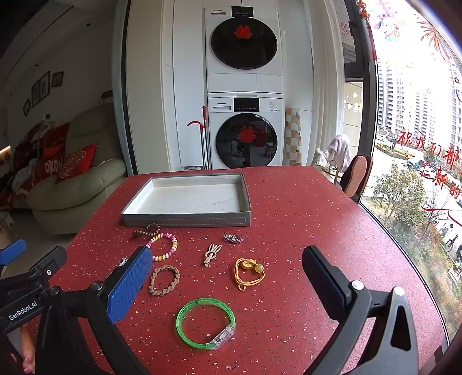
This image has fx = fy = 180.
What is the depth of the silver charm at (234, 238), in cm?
32.4
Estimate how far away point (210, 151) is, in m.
1.402
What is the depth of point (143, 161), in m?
1.151
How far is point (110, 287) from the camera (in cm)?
6.1
